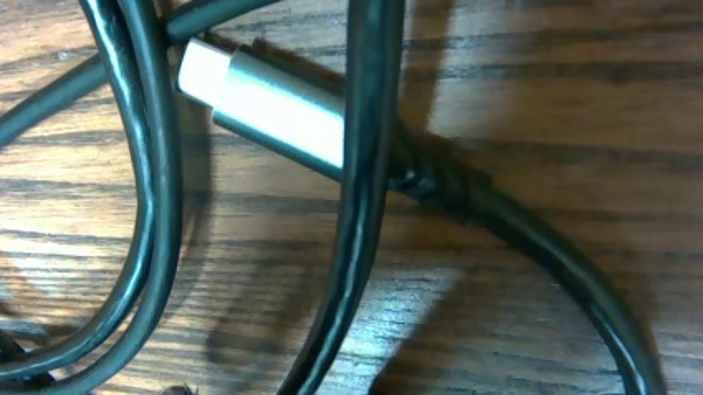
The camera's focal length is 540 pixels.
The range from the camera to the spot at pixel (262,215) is 3 inches.
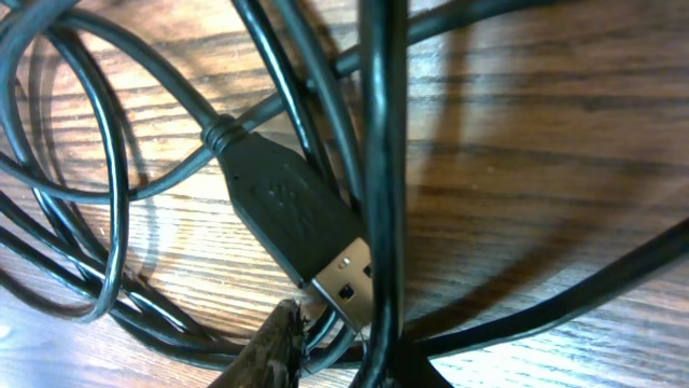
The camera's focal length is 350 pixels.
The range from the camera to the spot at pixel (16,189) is 6 inches.
